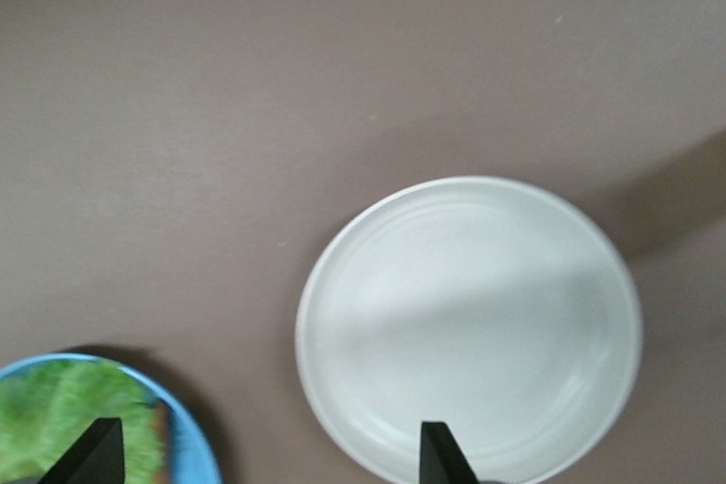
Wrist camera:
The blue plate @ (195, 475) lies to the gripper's left.
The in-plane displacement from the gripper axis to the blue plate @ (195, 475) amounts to 0.068 m to the left and 0.120 m down.
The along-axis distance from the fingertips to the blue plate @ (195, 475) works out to 0.175 m.
